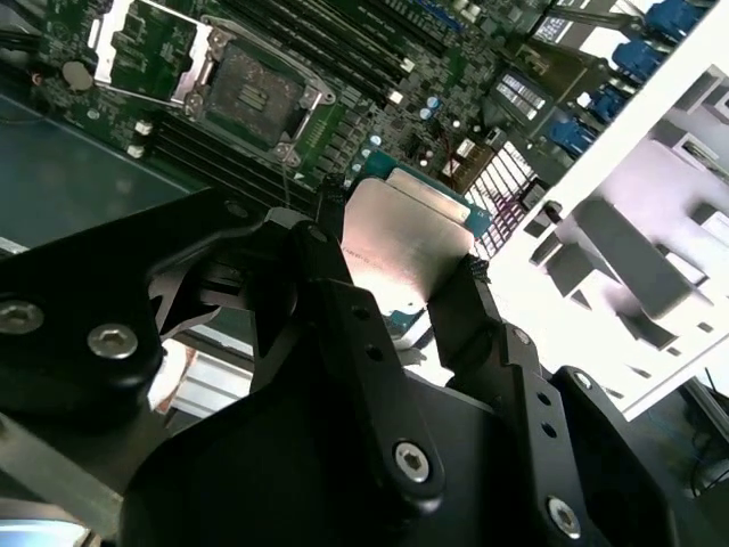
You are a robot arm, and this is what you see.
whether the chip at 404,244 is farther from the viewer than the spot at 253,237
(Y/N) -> Y
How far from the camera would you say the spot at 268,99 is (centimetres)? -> 32.8 centimetres
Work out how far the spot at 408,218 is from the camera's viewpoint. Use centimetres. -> 14.4 centimetres
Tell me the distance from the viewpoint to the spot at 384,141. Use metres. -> 0.344 metres
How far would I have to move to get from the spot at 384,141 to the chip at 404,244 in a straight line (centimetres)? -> 21.6 centimetres
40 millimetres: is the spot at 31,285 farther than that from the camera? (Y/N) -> Y
